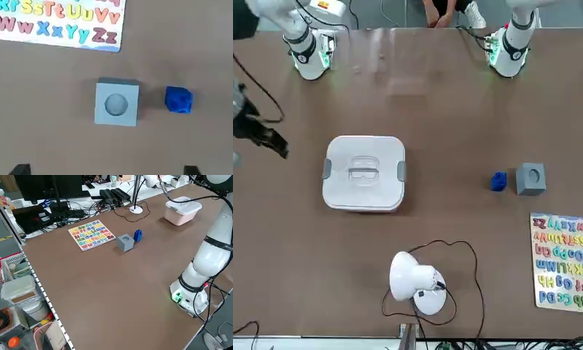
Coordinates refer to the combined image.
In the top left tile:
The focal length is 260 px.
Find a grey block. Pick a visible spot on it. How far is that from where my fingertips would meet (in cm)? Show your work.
Where the fingertips would meet: at (108, 169), depth ≈ 15.6 cm
Grey block: at (117, 101), depth ≈ 56.2 cm
Ahead = object depth - fingertip depth = 56.2 - 15.6 = 40.6 cm
Right of the fingertips ≈ -0.4 cm
Down from the fingertips ≈ -1.5 cm
Straight-line distance = √(ahead² + right² + down²) = √(40.6² + (-0.4)² + (-1.5)²) = 40.6 cm
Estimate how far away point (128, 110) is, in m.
0.556
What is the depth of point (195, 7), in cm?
59.2
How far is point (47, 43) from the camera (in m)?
0.602
